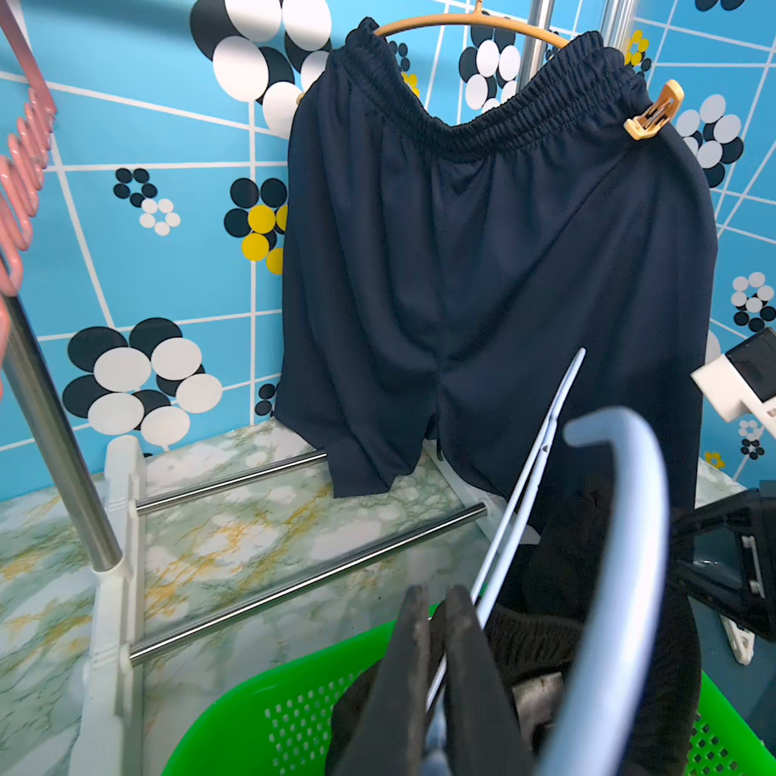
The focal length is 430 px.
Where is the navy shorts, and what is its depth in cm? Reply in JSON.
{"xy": [491, 244], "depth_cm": 36.8}
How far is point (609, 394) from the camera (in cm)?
36.9
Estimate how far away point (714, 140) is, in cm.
64.8
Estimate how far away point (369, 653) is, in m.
0.326
